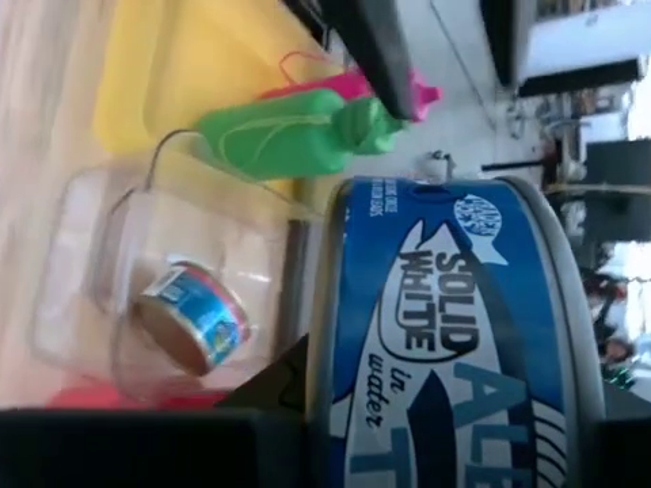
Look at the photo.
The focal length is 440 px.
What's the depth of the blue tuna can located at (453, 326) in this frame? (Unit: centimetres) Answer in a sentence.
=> The distance between the lens and the blue tuna can located at (453, 326) is 6.3 centimetres.
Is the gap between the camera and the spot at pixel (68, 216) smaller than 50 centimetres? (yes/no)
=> Yes
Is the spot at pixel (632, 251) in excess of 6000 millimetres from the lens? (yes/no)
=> No
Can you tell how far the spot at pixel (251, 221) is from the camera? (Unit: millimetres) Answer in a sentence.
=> The distance between the lens and the spot at pixel (251, 221) is 484 millimetres.
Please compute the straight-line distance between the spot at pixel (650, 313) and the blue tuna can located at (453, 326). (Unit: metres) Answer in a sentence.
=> The spot at pixel (650, 313) and the blue tuna can located at (453, 326) are 4.152 metres apart.
